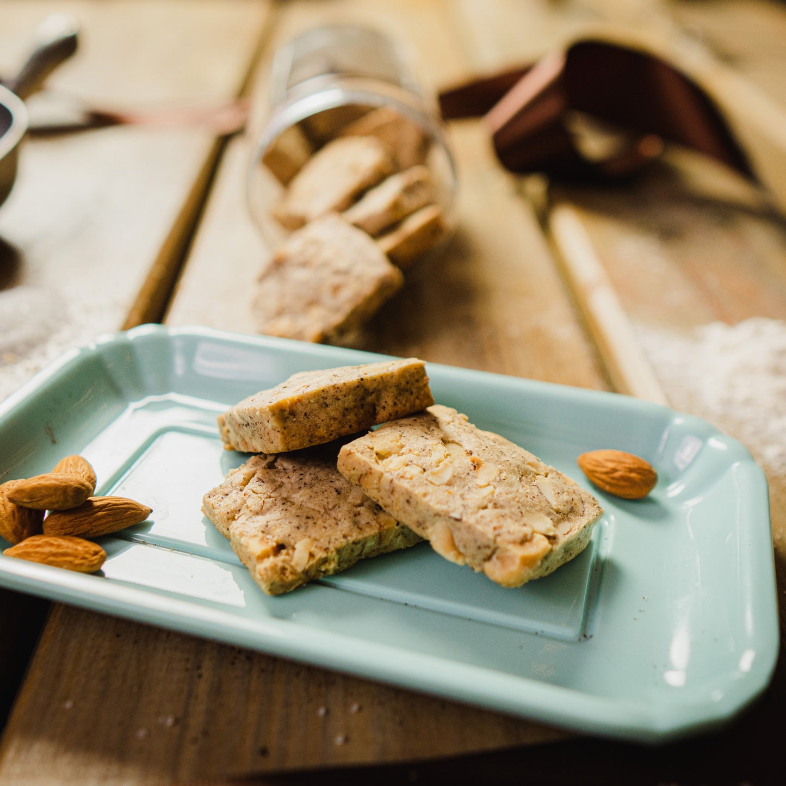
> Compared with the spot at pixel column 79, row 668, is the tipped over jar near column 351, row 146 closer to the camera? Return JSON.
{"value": false}
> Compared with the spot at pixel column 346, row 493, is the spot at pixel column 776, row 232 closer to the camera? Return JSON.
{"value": false}
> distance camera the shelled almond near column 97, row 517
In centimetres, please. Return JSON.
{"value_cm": 19.3}
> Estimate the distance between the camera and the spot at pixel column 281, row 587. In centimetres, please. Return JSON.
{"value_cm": 18.6}
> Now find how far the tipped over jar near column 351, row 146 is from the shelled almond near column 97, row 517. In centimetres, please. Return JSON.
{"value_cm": 16.5}
